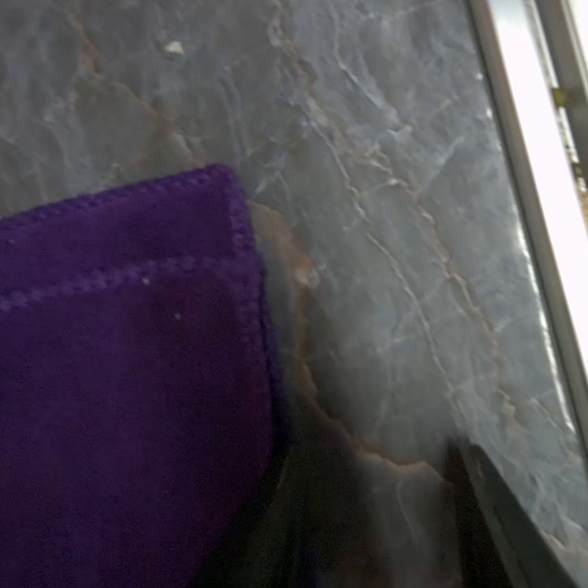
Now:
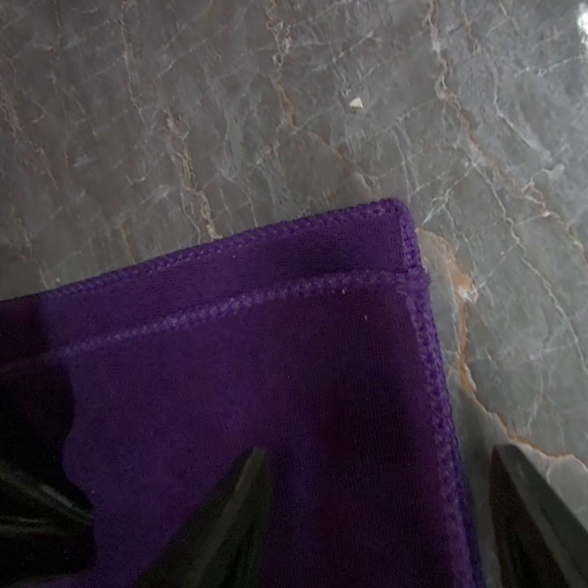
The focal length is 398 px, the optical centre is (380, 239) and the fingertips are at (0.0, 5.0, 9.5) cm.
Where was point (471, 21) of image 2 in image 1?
out of view
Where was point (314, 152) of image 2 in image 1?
[121, 106]
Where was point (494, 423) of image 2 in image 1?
[340, 431]
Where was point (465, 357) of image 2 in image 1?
[304, 354]
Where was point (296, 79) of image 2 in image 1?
[99, 15]
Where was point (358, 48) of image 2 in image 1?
out of view
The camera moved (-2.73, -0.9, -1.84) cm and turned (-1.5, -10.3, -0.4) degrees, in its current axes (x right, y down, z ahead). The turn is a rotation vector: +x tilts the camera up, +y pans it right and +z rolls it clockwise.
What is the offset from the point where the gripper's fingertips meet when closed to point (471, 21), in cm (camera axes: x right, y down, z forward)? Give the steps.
In image 1: out of view, so can't triangulate
Estimated depth ≈ 12.3 cm
Right of the camera ≈ 2.8 cm
Down from the camera ≈ -6.3 cm
Offset = (right, down, depth) - fingertips = (2.8, -6.3, 12.3) - (0.0, 5.0, 9.5) = (2.8, -11.3, 2.8) cm
Would closing now pinch that exact spot? no
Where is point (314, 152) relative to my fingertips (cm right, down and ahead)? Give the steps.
In image 1: (121, 106)
Lens distortion: small
Without the rotation = (121, 106) rotated by (1.5, 10.3, 0.4) degrees = (212, 106)
Parallax in x = 212 - 314 = -102 px
Pixels from centre = 212 - 380 = -168 px
Depth = (focal length × move right - pixels from centre × move ahead) / parallax = (398 × (-2.73) - (-168) × (-1.84)) / (-102) = (-1086.54 - 309.12) / (-102) = -1395.66 / (-102) = 13.7 cm
Right of the camera ≈ -2.3 cm
Down from the camera ≈ -2.8 cm
Offset = (right, down, depth) - fingertips = (-2.3, -2.8, 13.7) - (0.0, 5.0, 9.5) = (-2.3, -7.8, 4.2) cm
Would closing now pinch that exact spot? no
